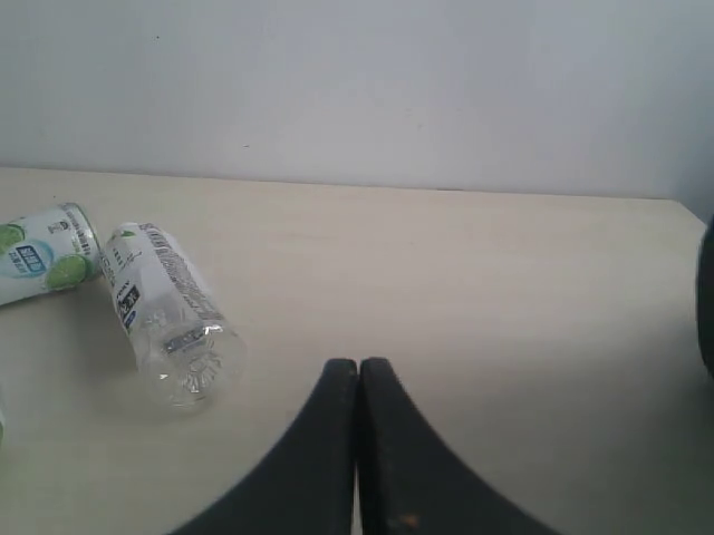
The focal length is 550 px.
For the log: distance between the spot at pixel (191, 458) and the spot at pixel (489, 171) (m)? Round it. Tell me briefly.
Roughly 0.49 m in a straight line.
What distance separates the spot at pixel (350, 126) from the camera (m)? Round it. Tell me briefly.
Around 0.66 m.
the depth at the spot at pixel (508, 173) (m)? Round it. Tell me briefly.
Roughly 0.69 m from the viewpoint.
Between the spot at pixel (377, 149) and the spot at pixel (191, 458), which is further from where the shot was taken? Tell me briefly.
The spot at pixel (377, 149) is deeper.
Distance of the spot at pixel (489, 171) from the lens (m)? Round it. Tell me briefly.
I'd estimate 0.69 m.
